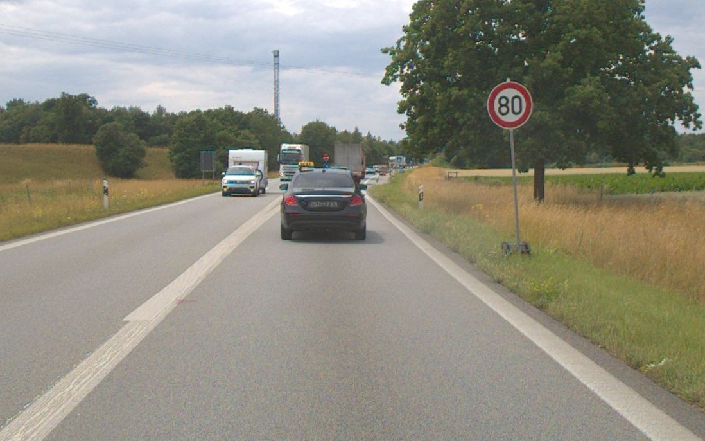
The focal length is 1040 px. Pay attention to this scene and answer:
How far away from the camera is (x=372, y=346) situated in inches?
353

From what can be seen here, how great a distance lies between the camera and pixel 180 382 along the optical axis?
24.4ft

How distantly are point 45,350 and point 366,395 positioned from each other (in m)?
3.08

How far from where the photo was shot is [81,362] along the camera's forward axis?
8060 mm

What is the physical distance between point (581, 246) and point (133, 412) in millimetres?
16407

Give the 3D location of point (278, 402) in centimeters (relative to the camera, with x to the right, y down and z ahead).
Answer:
(-48, 113, 682)

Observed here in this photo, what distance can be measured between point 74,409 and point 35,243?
1467 centimetres

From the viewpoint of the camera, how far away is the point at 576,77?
4226cm

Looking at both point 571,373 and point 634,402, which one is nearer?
point 634,402

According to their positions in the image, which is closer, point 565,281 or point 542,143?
point 565,281

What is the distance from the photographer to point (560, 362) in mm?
8375

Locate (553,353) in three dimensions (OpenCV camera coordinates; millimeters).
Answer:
(1671, 1055, 8750)

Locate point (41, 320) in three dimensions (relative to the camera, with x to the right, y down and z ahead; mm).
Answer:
(-3082, 943, 10271)

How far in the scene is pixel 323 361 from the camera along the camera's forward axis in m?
8.27

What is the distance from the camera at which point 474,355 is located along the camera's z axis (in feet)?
28.1

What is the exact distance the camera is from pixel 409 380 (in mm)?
7564

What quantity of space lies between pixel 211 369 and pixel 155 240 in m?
13.9

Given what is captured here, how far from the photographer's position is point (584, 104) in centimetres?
3606

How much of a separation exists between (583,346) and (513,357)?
0.88 metres

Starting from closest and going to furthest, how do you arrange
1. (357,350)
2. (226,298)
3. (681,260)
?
(357,350)
(226,298)
(681,260)

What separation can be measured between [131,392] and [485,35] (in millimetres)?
33850

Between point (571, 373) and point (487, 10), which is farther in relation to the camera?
point (487, 10)

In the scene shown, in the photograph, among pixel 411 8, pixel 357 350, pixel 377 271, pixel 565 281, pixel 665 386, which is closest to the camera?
pixel 665 386
